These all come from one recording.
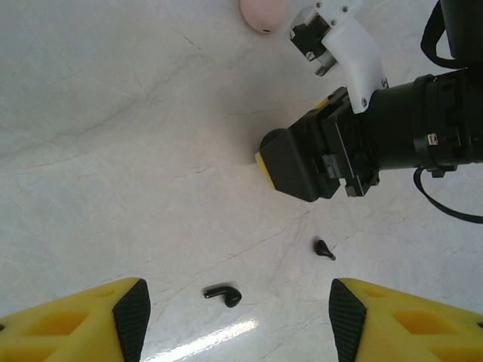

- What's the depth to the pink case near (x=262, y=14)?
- 11.1 inches
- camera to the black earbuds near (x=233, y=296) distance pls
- 9.9 inches
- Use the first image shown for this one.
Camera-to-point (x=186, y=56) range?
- 10.1 inches
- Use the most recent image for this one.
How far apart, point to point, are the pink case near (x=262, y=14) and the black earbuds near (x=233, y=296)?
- 10.3 inches
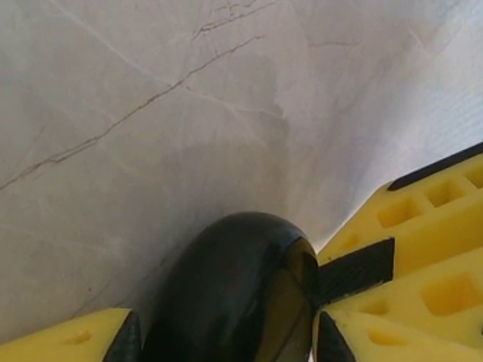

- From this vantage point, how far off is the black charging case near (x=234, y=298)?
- 3.6 inches
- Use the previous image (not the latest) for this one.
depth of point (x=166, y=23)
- 9.8 inches
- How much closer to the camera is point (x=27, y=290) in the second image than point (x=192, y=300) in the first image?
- 6.3 inches
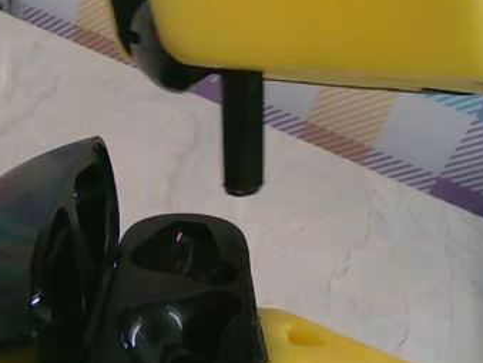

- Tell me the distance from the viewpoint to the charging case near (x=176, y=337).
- 2.8 inches
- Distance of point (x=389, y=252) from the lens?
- 21.8 inches
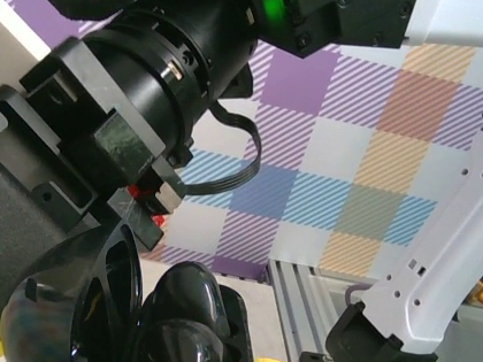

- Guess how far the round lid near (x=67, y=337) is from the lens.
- 2.0 inches
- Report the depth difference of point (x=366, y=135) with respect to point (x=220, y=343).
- 24.8 inches
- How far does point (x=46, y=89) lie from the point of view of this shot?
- 4.9 inches
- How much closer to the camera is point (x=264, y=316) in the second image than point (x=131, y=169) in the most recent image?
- 1.1 inches
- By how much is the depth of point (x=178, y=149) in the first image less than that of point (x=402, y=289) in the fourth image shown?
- 6.0 inches
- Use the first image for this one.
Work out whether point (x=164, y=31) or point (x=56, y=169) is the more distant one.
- point (x=164, y=31)
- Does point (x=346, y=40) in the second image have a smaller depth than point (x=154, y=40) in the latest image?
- yes
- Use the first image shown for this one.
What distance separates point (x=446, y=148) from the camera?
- 6.6 inches
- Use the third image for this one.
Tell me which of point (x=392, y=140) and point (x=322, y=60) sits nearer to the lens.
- point (x=322, y=60)
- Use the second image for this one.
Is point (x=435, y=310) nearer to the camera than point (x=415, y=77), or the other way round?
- point (x=435, y=310)
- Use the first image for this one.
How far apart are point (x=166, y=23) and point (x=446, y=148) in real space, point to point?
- 9.0 inches
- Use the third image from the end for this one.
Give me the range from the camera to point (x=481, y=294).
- 4.0 inches
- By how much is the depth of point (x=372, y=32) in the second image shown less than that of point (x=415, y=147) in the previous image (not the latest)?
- 22.1 inches
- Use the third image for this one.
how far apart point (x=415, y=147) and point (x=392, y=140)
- 1.1 inches
